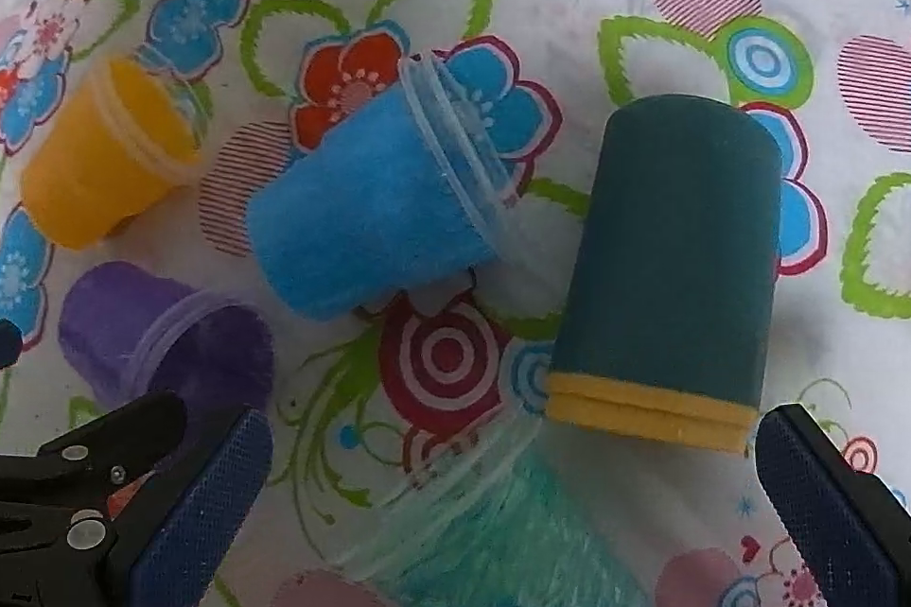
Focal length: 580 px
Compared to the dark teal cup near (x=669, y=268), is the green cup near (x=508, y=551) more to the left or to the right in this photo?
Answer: left
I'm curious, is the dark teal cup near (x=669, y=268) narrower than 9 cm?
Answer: yes
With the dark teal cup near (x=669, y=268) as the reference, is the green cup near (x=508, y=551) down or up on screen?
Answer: down
